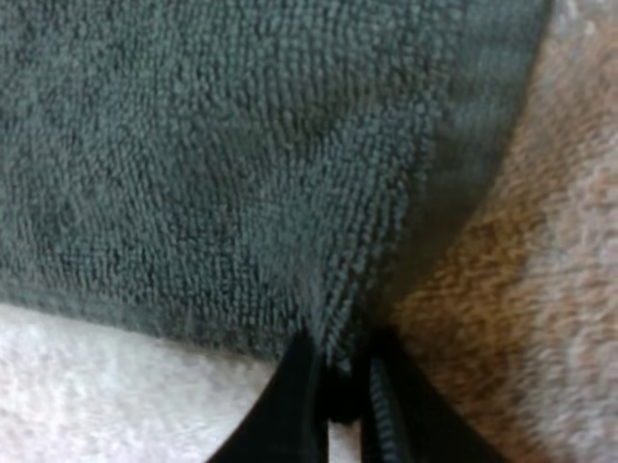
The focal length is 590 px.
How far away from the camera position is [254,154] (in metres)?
0.128

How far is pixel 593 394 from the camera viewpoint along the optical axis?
112mm

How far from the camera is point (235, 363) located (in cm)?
14.5

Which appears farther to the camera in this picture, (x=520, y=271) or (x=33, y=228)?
(x=33, y=228)

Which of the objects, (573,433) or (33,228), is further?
(33,228)

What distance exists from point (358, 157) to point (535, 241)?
0.037 m

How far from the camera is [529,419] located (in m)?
0.118

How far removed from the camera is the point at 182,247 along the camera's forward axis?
14.1 centimetres

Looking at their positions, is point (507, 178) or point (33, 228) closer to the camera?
point (507, 178)

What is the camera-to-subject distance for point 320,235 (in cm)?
12.2

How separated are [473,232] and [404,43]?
0.038 m

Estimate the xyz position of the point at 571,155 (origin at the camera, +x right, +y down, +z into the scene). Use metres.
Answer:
(0.045, -0.015, 0.104)

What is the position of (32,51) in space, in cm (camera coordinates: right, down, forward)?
(-6.8, -4.5, 14.2)

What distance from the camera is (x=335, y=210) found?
0.391ft

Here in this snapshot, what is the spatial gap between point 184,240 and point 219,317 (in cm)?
2.0

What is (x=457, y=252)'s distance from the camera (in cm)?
11.5

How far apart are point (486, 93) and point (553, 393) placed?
59 millimetres

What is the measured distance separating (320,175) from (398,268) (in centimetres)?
2.5

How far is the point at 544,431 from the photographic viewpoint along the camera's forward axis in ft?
0.383

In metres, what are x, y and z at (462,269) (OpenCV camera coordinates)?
(0.029, 0.006, 0.116)
